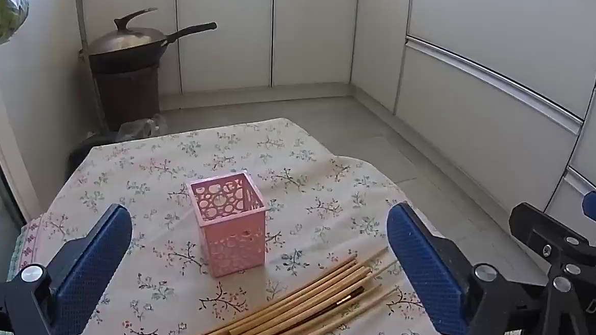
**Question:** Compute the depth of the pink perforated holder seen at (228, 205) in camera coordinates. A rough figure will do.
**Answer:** 39 centimeters or so.

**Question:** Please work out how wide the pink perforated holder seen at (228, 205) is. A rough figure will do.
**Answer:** Around 7 centimeters across.

